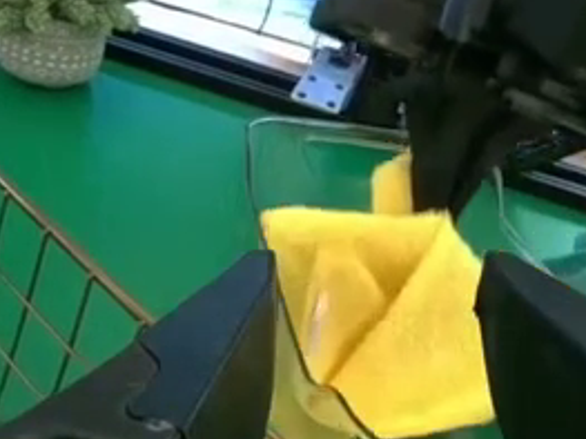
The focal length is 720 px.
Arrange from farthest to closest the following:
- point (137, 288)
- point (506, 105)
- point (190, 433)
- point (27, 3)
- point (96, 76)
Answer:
point (96, 76)
point (27, 3)
point (137, 288)
point (506, 105)
point (190, 433)

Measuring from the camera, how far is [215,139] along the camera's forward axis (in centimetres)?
63.2

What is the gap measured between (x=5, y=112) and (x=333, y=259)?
364mm

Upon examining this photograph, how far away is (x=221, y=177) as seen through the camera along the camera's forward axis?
0.580 metres

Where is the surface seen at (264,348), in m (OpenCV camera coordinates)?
(-0.004, 0.016, 0.092)

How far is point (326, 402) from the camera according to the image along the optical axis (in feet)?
1.119

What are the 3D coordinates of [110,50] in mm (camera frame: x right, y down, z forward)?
(-185, -172, 718)

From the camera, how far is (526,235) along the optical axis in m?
0.630

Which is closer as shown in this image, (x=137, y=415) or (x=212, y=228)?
(x=137, y=415)

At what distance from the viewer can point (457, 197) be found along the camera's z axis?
35.6cm

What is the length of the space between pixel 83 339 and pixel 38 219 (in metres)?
0.137

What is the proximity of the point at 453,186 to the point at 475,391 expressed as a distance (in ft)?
0.321

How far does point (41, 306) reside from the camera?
411 millimetres

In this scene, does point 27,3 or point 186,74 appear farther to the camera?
point 186,74

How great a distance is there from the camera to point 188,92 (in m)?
0.700

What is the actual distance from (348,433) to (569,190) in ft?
1.428

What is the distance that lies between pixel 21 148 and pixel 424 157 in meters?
0.327

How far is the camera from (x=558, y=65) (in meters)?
0.306

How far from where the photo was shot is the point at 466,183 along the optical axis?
1.158 ft

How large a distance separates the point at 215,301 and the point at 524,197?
646mm

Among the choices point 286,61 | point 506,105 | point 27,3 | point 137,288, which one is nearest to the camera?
point 506,105

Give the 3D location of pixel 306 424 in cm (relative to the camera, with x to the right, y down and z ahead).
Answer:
(0.6, 9.8, 35.8)

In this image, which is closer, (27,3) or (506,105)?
(506,105)
